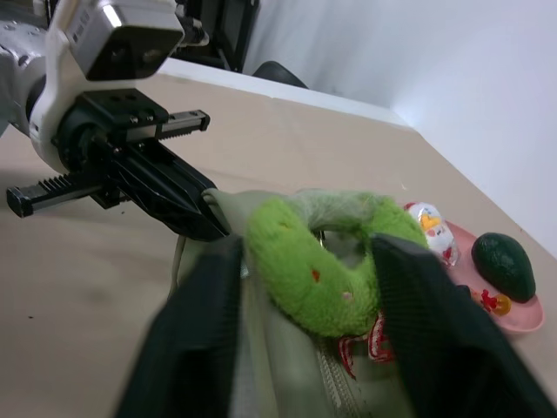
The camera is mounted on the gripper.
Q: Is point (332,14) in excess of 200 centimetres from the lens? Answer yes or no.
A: No
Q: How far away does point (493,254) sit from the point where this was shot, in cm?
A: 42 centimetres
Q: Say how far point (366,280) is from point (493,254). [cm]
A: 39 centimetres
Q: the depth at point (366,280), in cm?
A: 11 centimetres
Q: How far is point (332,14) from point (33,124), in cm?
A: 111 centimetres
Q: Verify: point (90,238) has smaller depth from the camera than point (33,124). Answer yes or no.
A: No
